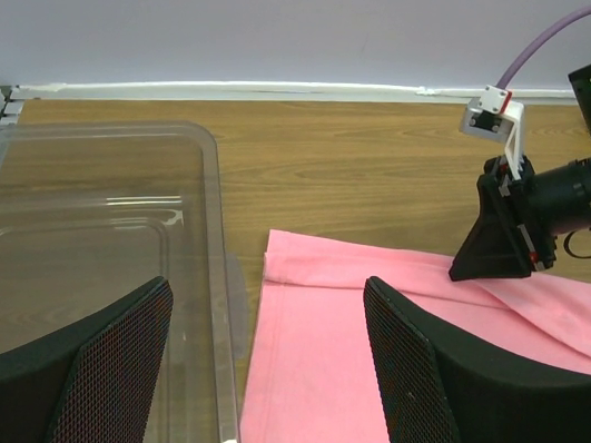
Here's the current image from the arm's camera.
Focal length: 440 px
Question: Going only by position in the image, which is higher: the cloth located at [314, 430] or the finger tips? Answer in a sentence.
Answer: The finger tips are higher in the image.

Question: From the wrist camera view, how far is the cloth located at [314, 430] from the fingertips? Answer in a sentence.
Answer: Distance from the claw tips to the cloth is estimated at 28.0 centimeters.

